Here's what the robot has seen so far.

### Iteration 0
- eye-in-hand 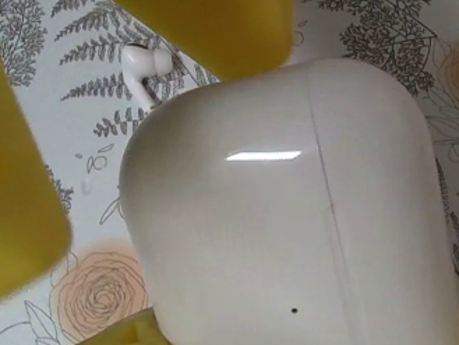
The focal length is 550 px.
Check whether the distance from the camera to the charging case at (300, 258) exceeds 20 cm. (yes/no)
No.
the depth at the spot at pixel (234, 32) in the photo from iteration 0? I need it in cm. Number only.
10.9
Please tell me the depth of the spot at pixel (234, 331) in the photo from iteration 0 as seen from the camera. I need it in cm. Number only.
7.6

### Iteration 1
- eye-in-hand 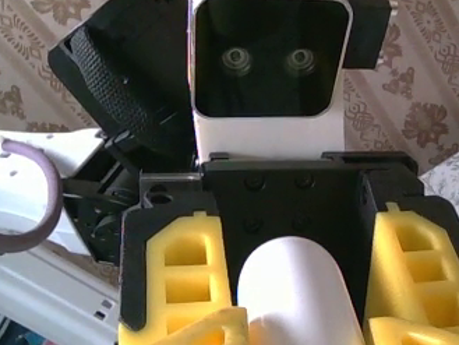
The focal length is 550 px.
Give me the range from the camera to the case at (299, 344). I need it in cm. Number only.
8.4
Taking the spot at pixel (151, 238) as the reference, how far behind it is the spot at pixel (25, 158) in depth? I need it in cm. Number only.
20.7
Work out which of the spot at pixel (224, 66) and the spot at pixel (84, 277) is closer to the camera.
spot at pixel (224, 66)
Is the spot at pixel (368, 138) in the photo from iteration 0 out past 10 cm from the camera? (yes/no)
No.
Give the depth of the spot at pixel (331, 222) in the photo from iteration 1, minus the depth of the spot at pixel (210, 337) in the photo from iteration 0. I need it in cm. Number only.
9.8
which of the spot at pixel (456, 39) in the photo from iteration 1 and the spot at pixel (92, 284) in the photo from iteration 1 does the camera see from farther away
spot at pixel (456, 39) in the photo from iteration 1
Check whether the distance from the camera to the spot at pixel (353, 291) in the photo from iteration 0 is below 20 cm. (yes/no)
Yes.
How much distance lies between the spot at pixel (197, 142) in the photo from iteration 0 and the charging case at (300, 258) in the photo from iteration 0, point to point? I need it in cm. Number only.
2.0
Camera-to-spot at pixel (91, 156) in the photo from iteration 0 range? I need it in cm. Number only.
24.7
